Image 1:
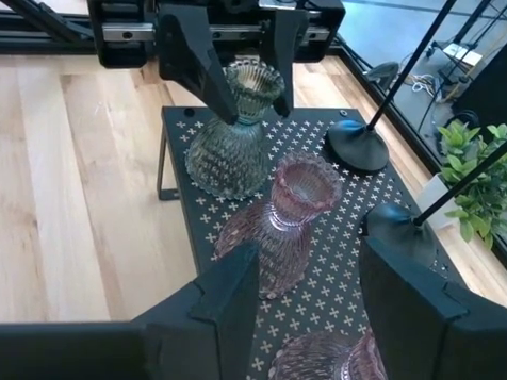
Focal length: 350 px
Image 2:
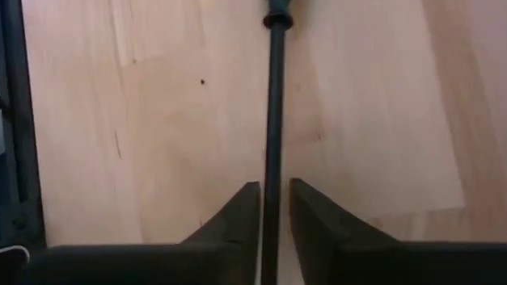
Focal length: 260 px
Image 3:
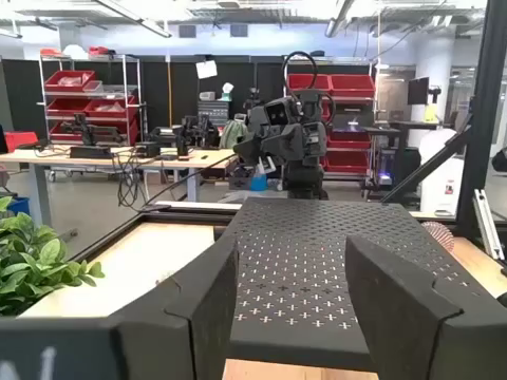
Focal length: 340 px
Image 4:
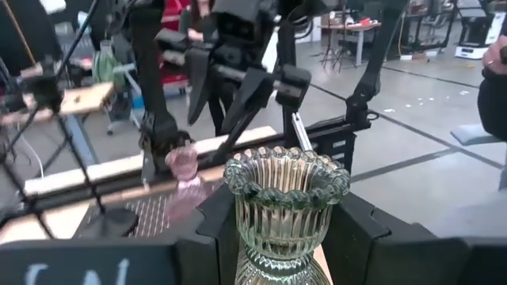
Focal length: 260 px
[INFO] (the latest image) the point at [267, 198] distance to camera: 0.070 m
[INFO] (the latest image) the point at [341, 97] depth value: 3.352 m
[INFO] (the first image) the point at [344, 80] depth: 0.688 m
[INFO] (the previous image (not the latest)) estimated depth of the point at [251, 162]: 0.622 m
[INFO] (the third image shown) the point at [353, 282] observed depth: 0.097 m
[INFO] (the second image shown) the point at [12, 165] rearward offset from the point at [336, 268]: 0.076 m
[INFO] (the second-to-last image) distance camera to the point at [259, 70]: 4.716 m
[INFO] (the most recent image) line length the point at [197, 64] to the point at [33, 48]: 4.922 m
